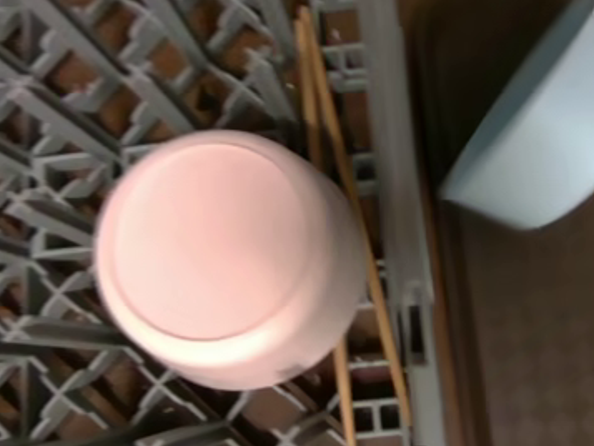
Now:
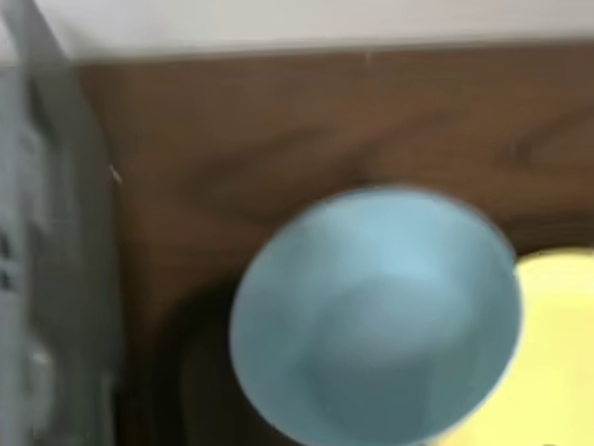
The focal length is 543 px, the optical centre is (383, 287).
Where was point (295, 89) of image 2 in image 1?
out of view
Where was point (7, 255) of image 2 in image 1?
out of view
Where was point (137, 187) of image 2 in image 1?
out of view
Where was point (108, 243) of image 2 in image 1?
out of view
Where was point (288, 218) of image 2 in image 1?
out of view
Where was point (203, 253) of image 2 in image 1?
out of view
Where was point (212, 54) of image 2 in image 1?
out of view
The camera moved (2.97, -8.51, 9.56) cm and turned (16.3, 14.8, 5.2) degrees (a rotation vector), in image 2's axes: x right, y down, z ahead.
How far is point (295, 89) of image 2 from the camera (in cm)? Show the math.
In image 1: out of view, so can't triangulate
Depth: about 33.3 cm
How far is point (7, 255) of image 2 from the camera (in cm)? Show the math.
In image 1: out of view, so can't triangulate
Depth: about 16.0 cm
